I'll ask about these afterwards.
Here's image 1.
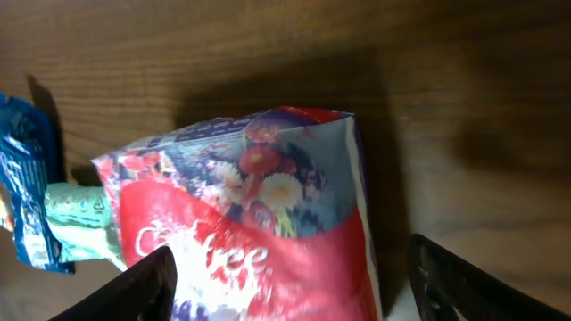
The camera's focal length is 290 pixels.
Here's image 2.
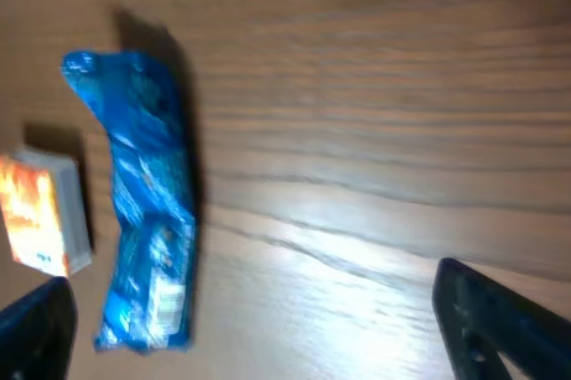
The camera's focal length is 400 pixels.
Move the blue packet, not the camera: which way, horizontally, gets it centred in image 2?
right
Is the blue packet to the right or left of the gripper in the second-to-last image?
left
